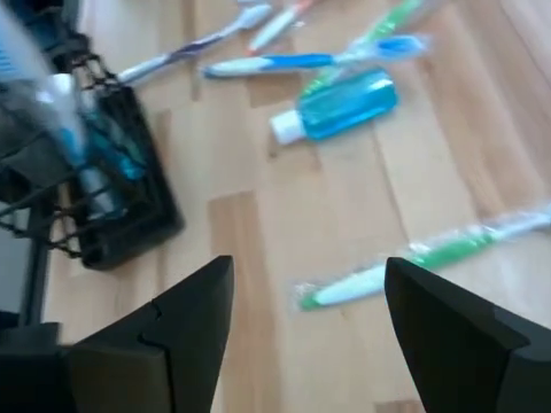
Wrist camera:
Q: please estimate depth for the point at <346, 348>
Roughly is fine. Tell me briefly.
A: 0.22 meters or so.
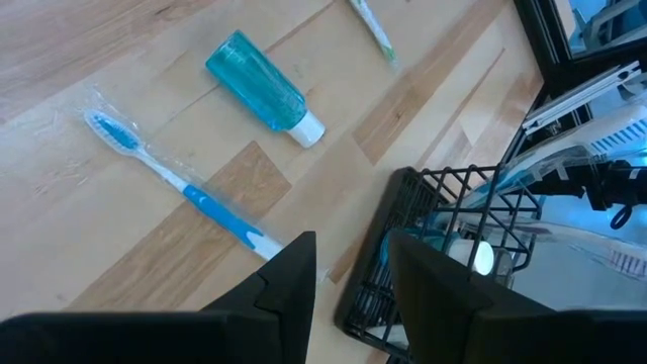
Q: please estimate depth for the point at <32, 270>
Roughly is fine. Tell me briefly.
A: 0.17 meters or so.
